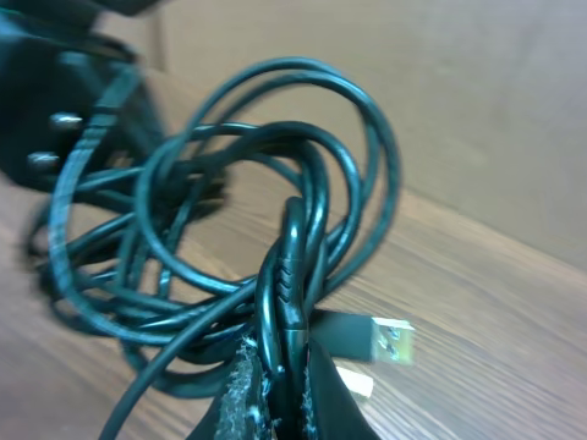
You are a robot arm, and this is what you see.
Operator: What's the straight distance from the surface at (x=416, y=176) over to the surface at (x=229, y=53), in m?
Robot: 0.507 meters.
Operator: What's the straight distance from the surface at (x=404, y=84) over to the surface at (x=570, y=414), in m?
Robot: 0.520 meters.
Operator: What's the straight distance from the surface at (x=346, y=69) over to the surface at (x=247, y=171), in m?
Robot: 0.263 meters.
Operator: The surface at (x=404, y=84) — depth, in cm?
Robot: 67.3 centimeters.
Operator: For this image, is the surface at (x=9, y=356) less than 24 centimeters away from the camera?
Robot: Nope.
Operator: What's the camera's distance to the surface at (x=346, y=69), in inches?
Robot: 28.7 inches.
